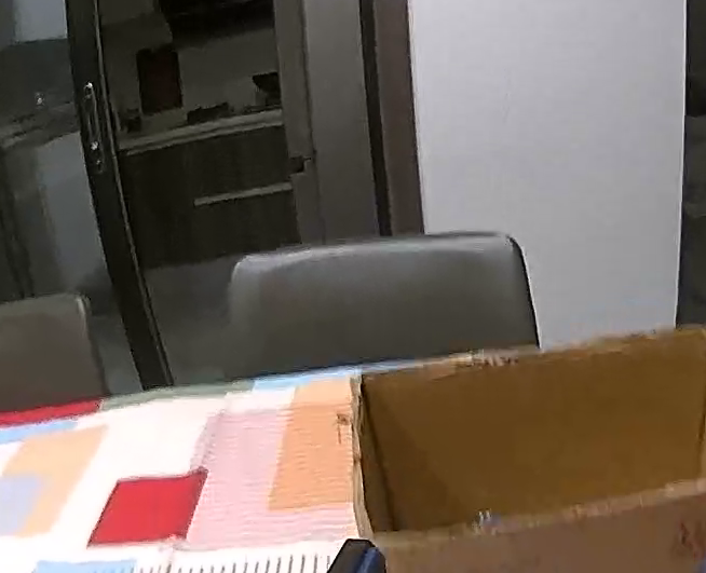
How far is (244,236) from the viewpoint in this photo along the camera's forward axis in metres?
3.536

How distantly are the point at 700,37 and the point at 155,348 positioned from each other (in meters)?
3.102

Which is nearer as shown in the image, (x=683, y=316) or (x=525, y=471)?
(x=525, y=471)

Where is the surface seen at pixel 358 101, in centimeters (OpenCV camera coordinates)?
(-0.2, -41.9, 148.3)

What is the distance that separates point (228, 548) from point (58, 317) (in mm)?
469

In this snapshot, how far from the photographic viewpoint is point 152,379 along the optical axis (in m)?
1.741

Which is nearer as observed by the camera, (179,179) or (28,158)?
(28,158)

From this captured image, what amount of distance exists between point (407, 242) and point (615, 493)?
44.5 centimetres

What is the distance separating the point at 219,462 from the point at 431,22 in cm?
102.6

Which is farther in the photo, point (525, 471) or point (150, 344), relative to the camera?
point (150, 344)

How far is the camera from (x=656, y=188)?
138.2 cm

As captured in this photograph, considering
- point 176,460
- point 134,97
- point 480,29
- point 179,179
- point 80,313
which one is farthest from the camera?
point 134,97

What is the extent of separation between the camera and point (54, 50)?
147.2 centimetres

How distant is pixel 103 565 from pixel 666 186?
1.354 metres

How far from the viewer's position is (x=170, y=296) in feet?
10.738

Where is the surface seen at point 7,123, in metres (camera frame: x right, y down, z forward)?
(-0.932, -0.442, 1.544)

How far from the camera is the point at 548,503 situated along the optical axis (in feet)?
1.376

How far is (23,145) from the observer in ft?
5.131

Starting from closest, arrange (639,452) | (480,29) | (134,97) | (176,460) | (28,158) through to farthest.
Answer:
(639,452) → (176,460) → (480,29) → (28,158) → (134,97)

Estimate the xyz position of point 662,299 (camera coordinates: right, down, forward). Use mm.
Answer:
(739, 20, 1477)

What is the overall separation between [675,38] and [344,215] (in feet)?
2.886

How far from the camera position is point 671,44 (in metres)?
1.260

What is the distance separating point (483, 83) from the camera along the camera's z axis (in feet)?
4.385
